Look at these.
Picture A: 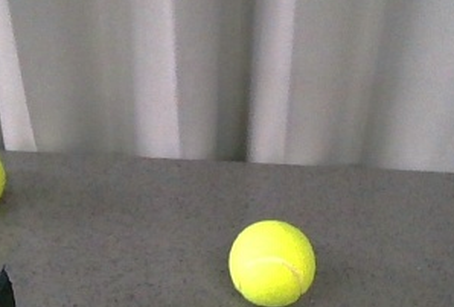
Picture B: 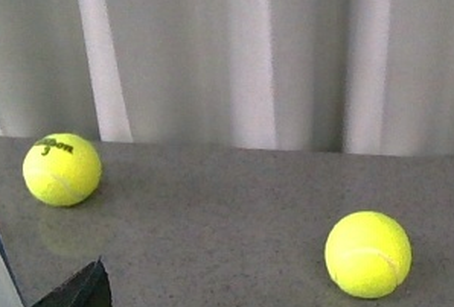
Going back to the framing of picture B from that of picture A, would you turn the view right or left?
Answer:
left
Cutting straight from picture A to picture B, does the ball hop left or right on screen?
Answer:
right
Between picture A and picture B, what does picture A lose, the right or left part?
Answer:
left
